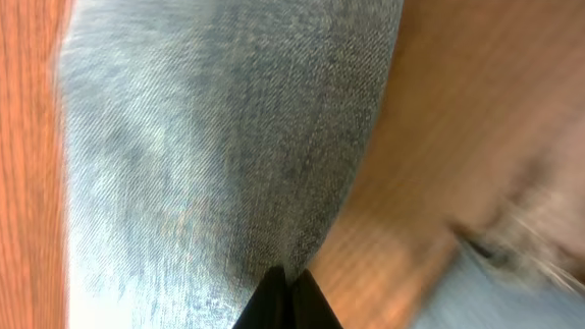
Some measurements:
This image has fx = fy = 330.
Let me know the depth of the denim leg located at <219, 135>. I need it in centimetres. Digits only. 12.7
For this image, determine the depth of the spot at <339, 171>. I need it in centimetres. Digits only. 11.9
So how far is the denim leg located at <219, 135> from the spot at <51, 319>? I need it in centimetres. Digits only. 23.8
